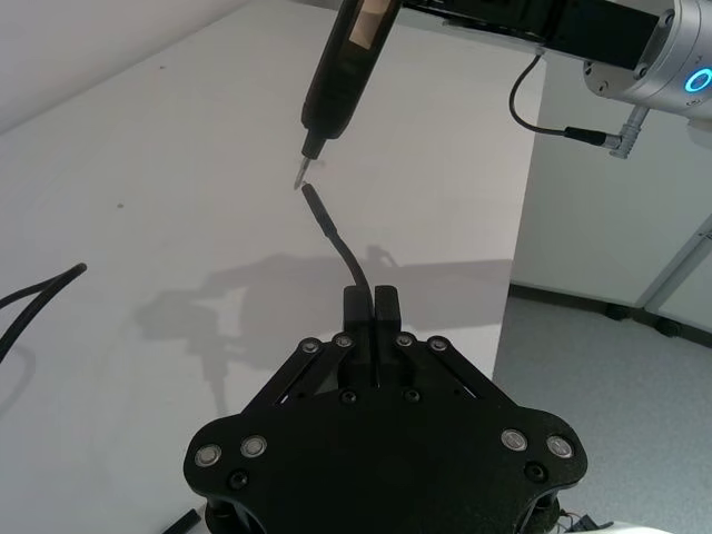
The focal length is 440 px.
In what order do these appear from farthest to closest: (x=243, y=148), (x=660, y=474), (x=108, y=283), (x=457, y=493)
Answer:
(x=660, y=474), (x=243, y=148), (x=108, y=283), (x=457, y=493)

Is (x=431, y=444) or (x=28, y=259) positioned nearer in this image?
(x=431, y=444)

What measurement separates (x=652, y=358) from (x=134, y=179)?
140.7 cm

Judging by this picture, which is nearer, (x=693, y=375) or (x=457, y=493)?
(x=457, y=493)

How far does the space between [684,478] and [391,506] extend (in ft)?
4.253

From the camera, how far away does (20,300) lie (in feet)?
1.066

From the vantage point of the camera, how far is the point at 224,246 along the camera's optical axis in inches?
14.91

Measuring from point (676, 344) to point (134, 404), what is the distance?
59.62 inches

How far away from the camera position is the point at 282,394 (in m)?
0.126

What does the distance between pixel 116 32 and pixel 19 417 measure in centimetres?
52.7

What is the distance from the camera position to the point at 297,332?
0.327 meters

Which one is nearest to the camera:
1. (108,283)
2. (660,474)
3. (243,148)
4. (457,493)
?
(457,493)

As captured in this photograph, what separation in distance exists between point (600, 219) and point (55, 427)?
1.181 metres

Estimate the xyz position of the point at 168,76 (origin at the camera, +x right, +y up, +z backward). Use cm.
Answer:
(-25.1, 25.9, -58.4)

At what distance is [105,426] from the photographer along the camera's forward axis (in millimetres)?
273

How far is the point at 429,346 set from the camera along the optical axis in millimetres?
147

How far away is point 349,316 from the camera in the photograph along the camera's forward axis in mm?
158

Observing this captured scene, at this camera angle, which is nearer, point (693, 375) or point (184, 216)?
point (184, 216)

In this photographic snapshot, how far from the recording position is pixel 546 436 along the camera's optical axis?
101 mm

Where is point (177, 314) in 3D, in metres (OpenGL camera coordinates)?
(-0.134, -0.034, -0.329)

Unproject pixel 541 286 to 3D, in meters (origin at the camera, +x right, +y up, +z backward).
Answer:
(0.555, -0.052, -1.300)

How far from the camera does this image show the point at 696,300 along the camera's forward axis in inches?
45.60

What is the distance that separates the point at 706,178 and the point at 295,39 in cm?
92.3
